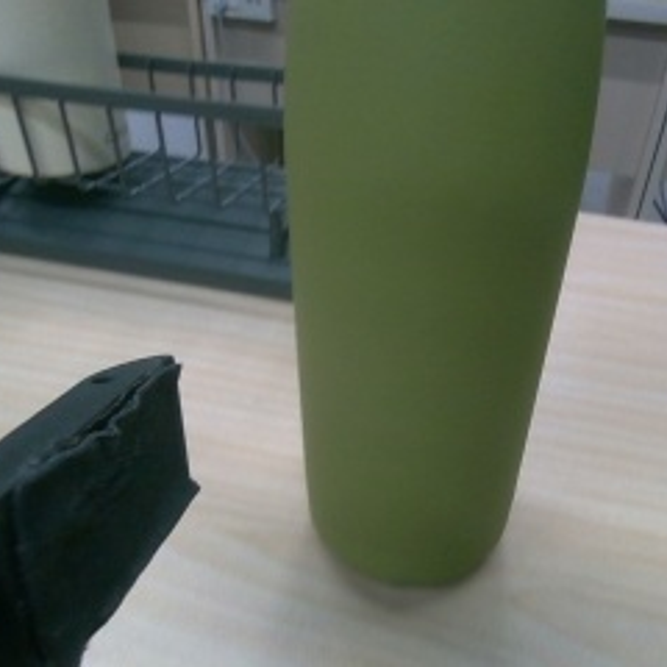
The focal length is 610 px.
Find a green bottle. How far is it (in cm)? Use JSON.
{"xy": [432, 279], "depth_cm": 13.0}
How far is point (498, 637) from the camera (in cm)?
18.4
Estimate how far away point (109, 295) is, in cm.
32.8
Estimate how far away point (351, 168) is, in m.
0.121
